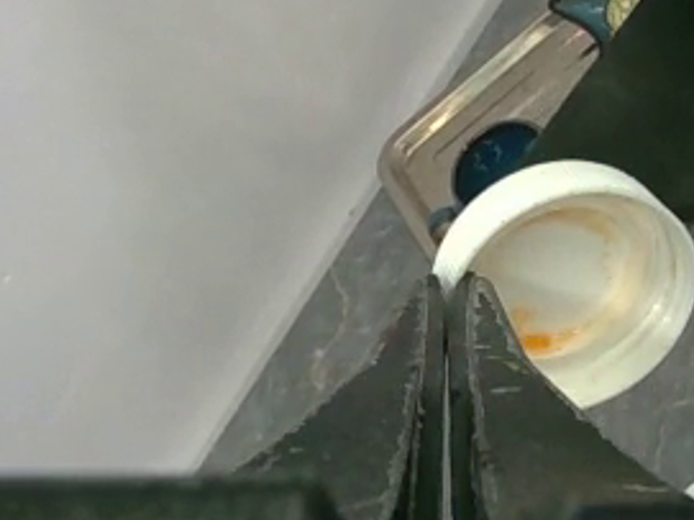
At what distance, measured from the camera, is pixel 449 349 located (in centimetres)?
12.2

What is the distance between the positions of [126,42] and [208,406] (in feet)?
0.926

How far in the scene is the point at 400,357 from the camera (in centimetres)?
11.4

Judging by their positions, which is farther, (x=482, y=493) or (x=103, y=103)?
(x=103, y=103)

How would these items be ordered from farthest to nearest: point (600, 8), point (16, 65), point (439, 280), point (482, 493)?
point (600, 8) > point (16, 65) > point (439, 280) > point (482, 493)

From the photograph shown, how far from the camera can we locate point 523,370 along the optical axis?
108 mm

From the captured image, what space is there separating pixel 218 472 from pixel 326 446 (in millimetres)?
693

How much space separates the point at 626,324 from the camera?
15.9 cm

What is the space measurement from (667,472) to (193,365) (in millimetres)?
378

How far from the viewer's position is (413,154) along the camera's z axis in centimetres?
80.0

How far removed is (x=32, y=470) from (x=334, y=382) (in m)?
0.214

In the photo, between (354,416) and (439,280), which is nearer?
(354,416)

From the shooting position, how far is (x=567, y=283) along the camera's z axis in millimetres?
157

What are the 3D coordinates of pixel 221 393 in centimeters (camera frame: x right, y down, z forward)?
(-9.4, 10.1, 79.6)

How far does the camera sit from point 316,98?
0.793m

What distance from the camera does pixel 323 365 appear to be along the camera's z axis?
751 mm

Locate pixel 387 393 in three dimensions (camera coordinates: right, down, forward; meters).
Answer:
(0.004, 0.013, 0.103)

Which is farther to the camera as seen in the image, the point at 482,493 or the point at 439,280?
the point at 439,280

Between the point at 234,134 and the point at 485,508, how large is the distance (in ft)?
2.293

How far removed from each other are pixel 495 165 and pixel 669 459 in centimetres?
22.6

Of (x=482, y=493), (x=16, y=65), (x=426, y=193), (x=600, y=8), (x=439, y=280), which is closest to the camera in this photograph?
(x=482, y=493)

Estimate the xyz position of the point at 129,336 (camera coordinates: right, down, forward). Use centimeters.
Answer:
(-15.3, 5.4, 74.8)

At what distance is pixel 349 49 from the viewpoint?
80.1 centimetres
